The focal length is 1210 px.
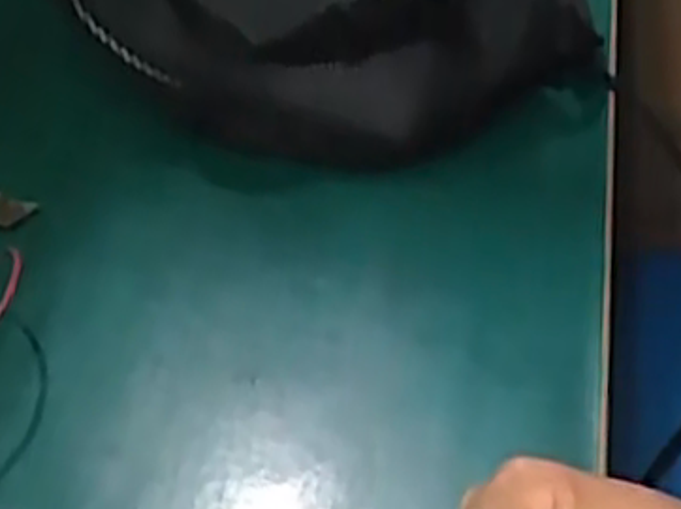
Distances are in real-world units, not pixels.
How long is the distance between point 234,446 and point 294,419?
0.094 ft

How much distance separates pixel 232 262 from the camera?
1.895 feet

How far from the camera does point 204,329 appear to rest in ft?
1.831

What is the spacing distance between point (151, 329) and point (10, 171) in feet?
0.429

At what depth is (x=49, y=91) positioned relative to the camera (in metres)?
0.603

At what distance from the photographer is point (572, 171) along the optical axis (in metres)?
0.615

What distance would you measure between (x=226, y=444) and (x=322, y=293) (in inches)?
3.41

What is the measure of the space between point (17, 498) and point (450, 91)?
0.279 metres

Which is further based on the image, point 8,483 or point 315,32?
point 315,32

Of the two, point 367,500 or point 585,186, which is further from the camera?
point 585,186

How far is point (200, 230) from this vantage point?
0.585 metres

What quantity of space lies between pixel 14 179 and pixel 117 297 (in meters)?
0.101

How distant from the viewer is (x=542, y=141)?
0.618 meters

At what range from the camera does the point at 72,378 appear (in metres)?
0.548

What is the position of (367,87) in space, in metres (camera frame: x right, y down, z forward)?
(0.013, -0.083, 0.592)

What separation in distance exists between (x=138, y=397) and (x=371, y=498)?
11.3cm

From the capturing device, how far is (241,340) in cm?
55.4

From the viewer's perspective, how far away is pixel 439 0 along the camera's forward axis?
565 millimetres

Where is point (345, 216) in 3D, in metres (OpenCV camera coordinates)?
(0.002, -0.019, 0.593)

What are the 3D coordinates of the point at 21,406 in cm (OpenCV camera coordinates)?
(-14.1, 6.7, 53.6)

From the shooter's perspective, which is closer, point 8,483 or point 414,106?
point 8,483
